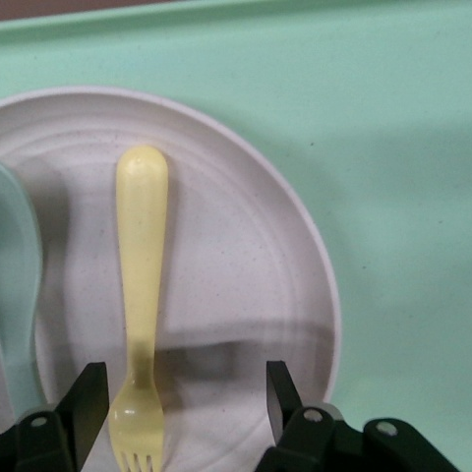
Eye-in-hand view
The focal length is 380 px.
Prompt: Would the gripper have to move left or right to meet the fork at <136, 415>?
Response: Left, I think.

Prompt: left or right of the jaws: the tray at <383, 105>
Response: My answer: right.

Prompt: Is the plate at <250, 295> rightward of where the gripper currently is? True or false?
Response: true

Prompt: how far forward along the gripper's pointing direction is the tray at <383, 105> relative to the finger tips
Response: Estimated 1.1 cm.

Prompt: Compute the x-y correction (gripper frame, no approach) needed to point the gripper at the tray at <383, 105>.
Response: Move 8.4 cm right and 11.6 cm up.

